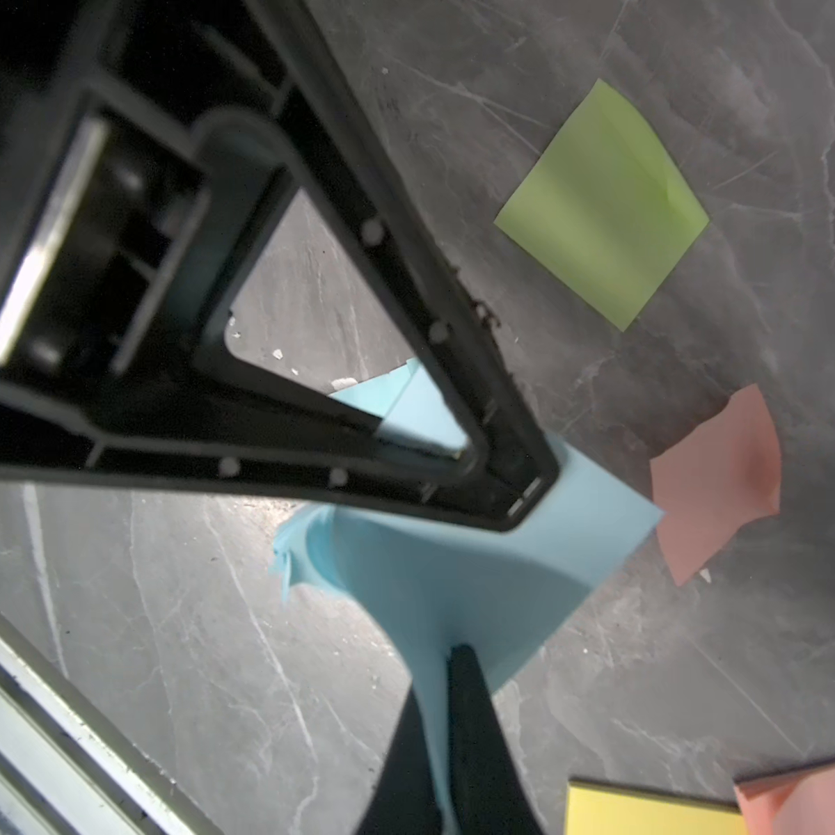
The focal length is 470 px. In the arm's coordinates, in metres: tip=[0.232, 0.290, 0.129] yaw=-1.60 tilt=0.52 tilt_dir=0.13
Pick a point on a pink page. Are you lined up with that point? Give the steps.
Pink page: pixel (716, 476)
Spot straight below the gripper: (459, 541)
Gap right in the image ≈ 0.110 m
Gap up in the image ≈ 0.029 m
Image right, in the arm's axes = (cos(yaw), sin(yaw)) = (cos(-1.60), sin(-1.60)) = (-0.029, -1.000)
Image up, in the arm's axes = (-sin(yaw), cos(yaw)) = (1.000, -0.029)
Move = gap right × image right + gap up × image up = 0.110 × (-0.029, -1.000) + 0.029 × (1.000, -0.029) = (0.026, -0.111) m
New position = tip + move = (0.232, 0.290) + (0.026, -0.111) = (0.258, 0.179) m
Distance to move = √(0.026² + (-0.111)²) = 0.114 m
Lined up (within 0.02 m)? 0.114 ≥ 0.02, so no
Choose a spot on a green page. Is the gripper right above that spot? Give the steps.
Green page: pixel (605, 213)
Spot straight below the gripper: (459, 541)
Gap right in the image ≈ 0.062 m
Gap up in the image ≈ 0.136 m
Image right, in the arm's axes = (cos(yaw), sin(yaw)) = (cos(-1.60), sin(-1.60)) = (-0.029, -1.000)
Image up, in the arm's axes = (-sin(yaw), cos(yaw)) = (1.000, -0.029)
Move = gap right × image right + gap up × image up = 0.062 × (-0.029, -1.000) + 0.136 × (1.000, -0.029) = (0.134, -0.066) m
New position = tip + move = (0.232, 0.290) + (0.134, -0.066) = (0.366, 0.224) m
Distance to move = √(0.134² + (-0.066)²) = 0.149 m
Lined up (within 0.02 m)? 0.149 ≥ 0.02, so no
